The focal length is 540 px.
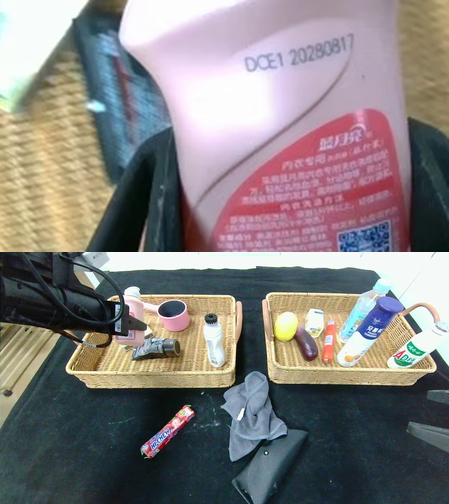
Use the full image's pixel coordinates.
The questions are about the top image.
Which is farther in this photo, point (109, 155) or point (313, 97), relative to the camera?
point (109, 155)

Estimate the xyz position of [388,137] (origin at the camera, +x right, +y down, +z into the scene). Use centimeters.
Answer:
(3.0, 0.2, 9.8)

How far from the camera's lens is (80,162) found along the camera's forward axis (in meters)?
0.258

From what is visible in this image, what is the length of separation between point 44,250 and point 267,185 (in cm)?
19.2

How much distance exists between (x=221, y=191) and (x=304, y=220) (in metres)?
0.016

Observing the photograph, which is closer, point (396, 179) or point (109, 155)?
point (396, 179)

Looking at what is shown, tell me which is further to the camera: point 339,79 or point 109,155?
point 109,155

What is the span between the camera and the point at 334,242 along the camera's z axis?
97 mm

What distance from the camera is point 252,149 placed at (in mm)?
94

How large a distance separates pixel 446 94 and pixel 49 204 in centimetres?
19.6

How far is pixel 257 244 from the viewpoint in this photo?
0.098 metres

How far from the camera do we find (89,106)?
23.9cm

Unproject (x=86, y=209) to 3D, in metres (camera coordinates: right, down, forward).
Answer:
(-0.065, 0.040, 0.256)

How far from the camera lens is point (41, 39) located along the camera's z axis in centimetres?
24.3

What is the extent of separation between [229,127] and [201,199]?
1.7 cm

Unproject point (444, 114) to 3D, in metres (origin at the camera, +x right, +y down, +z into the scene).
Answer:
(0.105, -0.005, 0.254)

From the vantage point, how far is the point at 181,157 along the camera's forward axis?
0.105 metres

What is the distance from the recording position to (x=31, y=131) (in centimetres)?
26.0

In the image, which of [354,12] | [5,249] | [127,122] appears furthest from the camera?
[5,249]

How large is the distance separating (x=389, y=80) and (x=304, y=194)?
0.085ft

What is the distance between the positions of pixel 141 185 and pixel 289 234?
3.1cm

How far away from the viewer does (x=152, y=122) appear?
234mm

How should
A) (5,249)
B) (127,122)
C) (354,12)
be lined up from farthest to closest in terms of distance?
(5,249) → (127,122) → (354,12)
